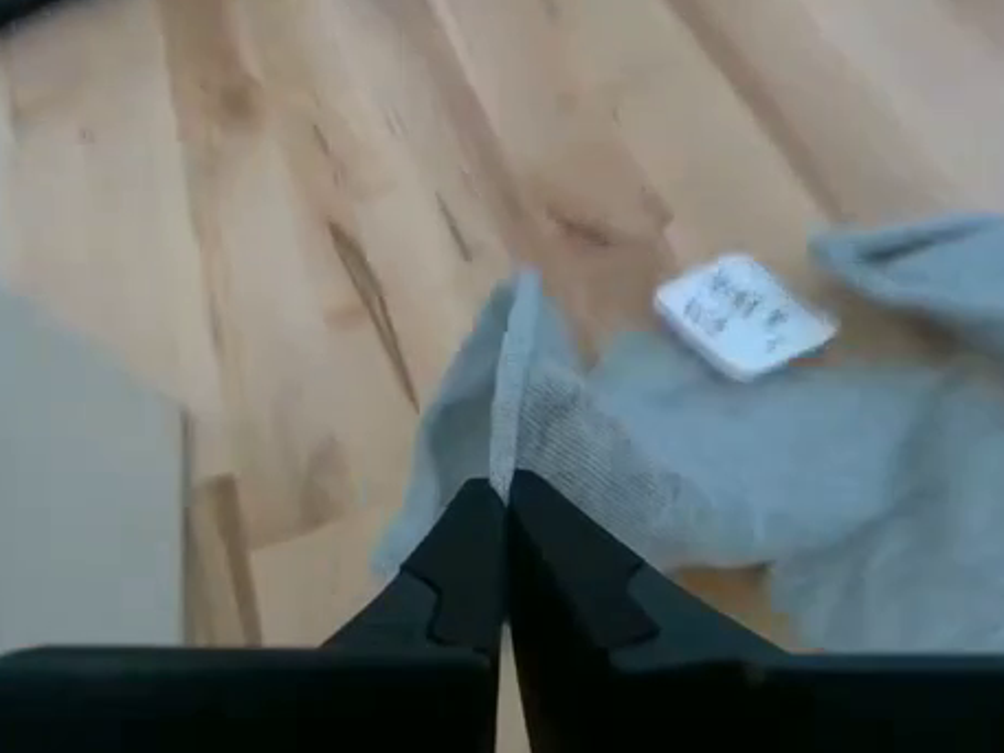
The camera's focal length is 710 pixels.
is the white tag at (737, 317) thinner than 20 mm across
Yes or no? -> No
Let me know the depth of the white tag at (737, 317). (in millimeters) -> 218 mm
